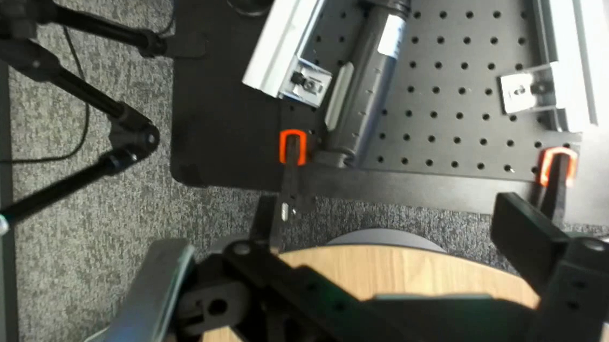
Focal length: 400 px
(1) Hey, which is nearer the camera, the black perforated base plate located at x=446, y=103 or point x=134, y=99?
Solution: the black perforated base plate located at x=446, y=103
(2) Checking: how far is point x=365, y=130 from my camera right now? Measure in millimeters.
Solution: 390 mm
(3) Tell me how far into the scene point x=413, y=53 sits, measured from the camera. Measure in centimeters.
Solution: 40.5 cm
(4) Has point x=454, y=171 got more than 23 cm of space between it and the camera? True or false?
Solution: true
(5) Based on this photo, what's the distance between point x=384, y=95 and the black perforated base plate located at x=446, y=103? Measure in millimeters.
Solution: 66 mm
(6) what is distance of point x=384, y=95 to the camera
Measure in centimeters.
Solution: 39.3 cm
